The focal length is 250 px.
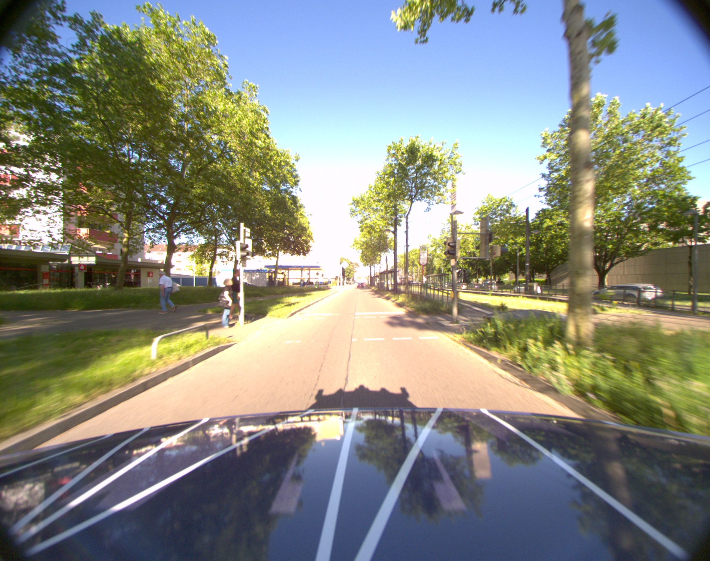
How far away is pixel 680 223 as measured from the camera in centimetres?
2472

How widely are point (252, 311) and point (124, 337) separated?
554 centimetres

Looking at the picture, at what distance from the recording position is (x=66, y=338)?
20.8 ft

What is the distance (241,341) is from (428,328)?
5.92 m

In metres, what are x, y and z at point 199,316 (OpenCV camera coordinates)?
(-6.72, 1.41, 10.68)

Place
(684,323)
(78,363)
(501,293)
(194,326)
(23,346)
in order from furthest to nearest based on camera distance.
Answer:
(501,293)
(684,323)
(194,326)
(23,346)
(78,363)

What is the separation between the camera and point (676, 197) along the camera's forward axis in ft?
77.4

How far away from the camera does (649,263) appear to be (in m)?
33.4

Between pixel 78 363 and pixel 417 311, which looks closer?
pixel 78 363

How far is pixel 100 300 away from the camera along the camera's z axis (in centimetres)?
1311

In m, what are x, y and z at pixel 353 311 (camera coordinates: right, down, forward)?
(-0.14, 1.56, 13.76)

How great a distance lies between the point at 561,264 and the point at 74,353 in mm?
61658

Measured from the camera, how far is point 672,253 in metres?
31.0

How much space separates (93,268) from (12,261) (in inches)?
285

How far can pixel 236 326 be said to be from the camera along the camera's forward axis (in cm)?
881

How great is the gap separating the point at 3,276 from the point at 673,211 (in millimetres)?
61879

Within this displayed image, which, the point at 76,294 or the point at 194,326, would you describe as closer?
the point at 194,326

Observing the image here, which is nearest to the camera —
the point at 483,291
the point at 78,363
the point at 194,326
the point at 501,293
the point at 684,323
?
the point at 78,363

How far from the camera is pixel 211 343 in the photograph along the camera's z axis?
20.6ft

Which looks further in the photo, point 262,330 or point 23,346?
point 262,330

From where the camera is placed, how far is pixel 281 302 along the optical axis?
54.5ft

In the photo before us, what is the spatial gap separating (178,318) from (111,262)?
30.4 meters

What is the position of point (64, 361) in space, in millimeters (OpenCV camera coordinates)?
(-5440, 1448, 4643)
